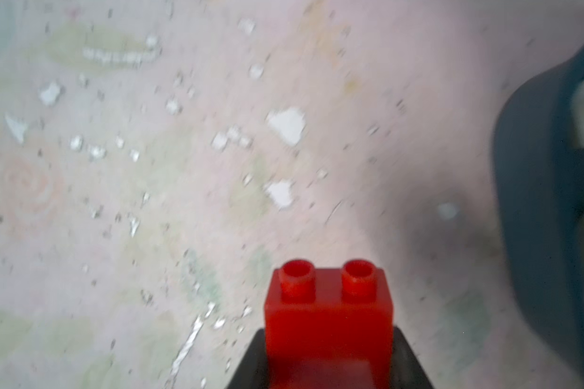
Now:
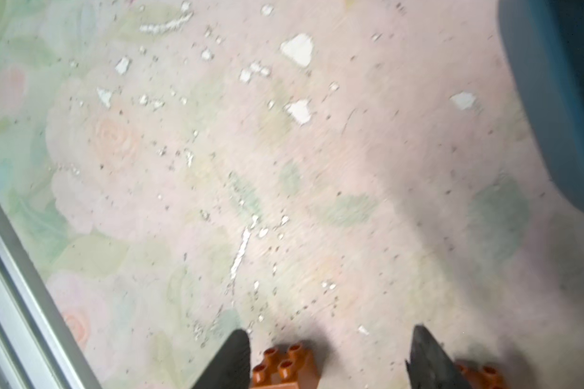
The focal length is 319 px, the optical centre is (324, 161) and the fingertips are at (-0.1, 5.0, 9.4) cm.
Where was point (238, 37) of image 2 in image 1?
[216, 93]
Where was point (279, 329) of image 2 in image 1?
out of view
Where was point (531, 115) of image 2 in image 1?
[508, 236]
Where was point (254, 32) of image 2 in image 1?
[238, 93]
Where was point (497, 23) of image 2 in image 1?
[490, 143]
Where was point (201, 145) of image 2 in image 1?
[152, 212]
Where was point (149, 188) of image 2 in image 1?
[71, 256]
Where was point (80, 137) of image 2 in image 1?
out of view
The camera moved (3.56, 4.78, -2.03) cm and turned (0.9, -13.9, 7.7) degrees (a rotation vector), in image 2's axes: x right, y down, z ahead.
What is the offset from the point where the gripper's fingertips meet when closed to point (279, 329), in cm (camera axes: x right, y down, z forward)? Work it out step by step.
Match in image 1: out of view, so can't triangulate
Estimated depth ≈ 19.9 cm
Right of the camera ≈ -2.8 cm
Down from the camera ≈ 9.8 cm
Offset = (right, down, depth) − fingertips = (-2.8, 9.8, 19.9) − (-0.1, 5.0, 9.4) = (-2.7, 4.8, 10.5) cm
Between the fingers? no
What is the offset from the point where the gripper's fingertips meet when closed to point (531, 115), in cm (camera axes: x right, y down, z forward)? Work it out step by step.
Match in image 1: (508, 236)
Lens distortion: small
Corrected for the turn = (508, 236) rotated by (-0.9, 13.9, -7.7) degrees = (643, 221)
Shift in x = 643 − 531 = 112 px
Pixels from centre = 643 − 324 = 319 px
Depth = (focal length × move right − pixels from centre × move ahead) / shift = (319 × 3.56 − 319 × (-2.03)) / 112 = (1135.64 − (-647.57)) / 112 = 1783.21 / 112 = 15.9 cm
Right of the camera = (x − centre x) × depth / focal length = (531 − 324) × 15.9 / 319 = 10.3 cm
Down from the camera = (y − centre y) × depth / focal length = (115 − 161) × 15.9 / 319 = -2.3 cm
Offset = (right, down, depth) − fingertips = (10.3, -2.3, 15.9) − (-0.1, 5.0, 9.4) = (10.4, -7.3, 6.5) cm
Between the fingers? no
